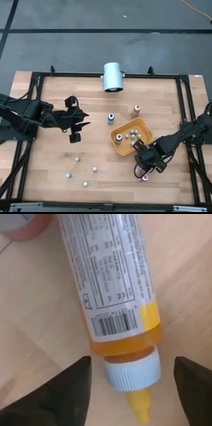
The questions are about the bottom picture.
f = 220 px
For the fingers to line up with the yellow-orange food coloring bottle at [112, 286], the hand should shift 0.01 m to the left.
To line up on the yellow-orange food coloring bottle at [112, 286], the camera view shows the gripper should go up.
